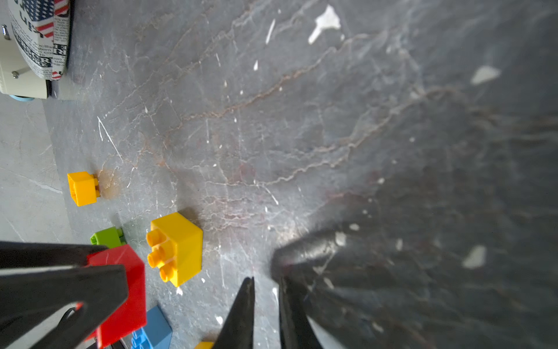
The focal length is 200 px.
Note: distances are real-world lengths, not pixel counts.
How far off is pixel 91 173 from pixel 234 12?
0.973 feet

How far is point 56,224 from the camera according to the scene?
49.5 centimetres

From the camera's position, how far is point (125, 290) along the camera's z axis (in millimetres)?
90

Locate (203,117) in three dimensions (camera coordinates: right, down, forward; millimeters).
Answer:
(-37, -31, 112)

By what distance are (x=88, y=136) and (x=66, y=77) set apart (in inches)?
3.38

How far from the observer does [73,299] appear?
0.248 ft

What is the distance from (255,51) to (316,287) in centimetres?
10.0

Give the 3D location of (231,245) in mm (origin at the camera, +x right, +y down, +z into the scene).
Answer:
(-22, 39, 116)

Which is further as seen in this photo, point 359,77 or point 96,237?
point 96,237

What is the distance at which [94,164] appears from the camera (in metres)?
0.253

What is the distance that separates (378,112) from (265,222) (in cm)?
6.5

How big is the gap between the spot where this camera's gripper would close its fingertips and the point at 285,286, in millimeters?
13

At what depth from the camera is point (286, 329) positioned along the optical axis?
0.065m

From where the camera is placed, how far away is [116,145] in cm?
19.6

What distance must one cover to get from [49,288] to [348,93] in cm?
12.4

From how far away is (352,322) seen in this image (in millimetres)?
79

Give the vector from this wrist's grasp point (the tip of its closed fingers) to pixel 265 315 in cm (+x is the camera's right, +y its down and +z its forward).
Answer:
(-0.2, 2.2, 1.4)

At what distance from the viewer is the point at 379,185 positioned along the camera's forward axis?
0.214 ft

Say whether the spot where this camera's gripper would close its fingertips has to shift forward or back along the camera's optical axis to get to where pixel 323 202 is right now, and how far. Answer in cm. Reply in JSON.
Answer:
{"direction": "back", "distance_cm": 1.7}

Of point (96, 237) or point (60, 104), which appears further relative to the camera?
point (60, 104)

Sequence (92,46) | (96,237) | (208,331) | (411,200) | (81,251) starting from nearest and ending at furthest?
(411,200) → (81,251) → (208,331) → (92,46) → (96,237)

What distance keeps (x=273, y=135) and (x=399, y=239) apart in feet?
0.194

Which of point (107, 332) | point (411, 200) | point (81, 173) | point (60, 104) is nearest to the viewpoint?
point (411, 200)

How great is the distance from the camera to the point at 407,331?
6.8 centimetres

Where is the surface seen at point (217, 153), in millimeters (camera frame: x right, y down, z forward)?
(-29, -11, 110)

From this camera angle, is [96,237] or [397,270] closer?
[397,270]

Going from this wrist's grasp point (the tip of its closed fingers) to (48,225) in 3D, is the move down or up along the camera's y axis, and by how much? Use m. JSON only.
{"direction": "down", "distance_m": 0.068}
